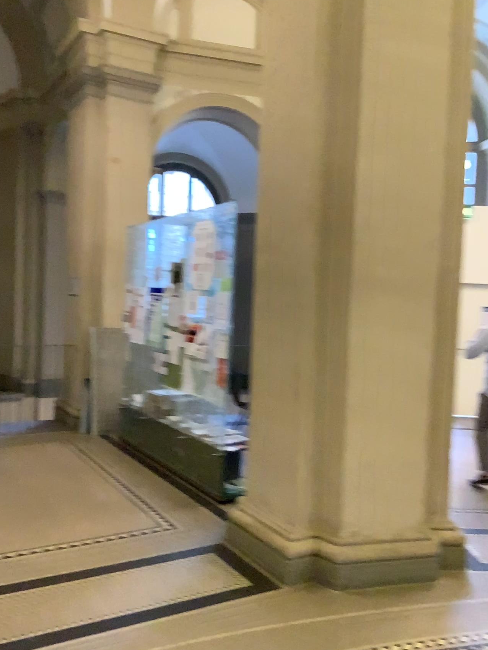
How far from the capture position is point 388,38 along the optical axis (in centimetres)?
353

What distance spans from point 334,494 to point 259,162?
2.04 metres

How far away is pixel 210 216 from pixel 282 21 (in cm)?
167

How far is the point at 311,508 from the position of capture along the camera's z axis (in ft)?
11.8

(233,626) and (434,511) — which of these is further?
(434,511)

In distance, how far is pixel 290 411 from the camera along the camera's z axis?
11.8ft

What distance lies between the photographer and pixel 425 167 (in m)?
3.67

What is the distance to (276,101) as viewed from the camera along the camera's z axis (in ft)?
11.8

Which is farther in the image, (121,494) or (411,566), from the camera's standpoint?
(121,494)

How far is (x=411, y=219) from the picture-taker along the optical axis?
3647 millimetres

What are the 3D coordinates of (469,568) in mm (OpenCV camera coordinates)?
(1396, 1515, 3799)

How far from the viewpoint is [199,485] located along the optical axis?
4.90 m

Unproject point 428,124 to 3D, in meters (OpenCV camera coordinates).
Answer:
(1.11, -1.21, 3.68)

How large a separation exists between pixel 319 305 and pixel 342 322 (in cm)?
17

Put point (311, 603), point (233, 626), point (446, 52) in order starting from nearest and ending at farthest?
1. point (233, 626)
2. point (311, 603)
3. point (446, 52)

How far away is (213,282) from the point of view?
4836mm

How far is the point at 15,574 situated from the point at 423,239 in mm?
3049

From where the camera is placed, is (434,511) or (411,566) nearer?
(411,566)

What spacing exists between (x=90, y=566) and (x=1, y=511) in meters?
1.14

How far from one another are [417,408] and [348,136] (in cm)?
170

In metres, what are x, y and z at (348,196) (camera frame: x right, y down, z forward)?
(0.60, -0.74, 3.50)

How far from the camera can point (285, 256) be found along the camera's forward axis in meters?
3.59

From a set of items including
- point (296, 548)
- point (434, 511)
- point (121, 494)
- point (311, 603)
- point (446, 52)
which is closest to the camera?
point (311, 603)
